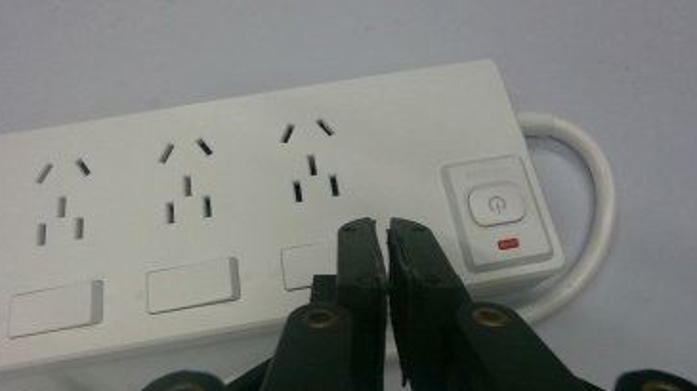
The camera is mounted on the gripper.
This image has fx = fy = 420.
Query: How wide is the power button, for grasping purposes?
Result: 1.7 cm
Query: How far off is the power strip from whoever took this picture?
(1) 7.2 cm
(2) 27.2 cm
(3) 14.0 cm
(4) 3.7 cm
Result: 3
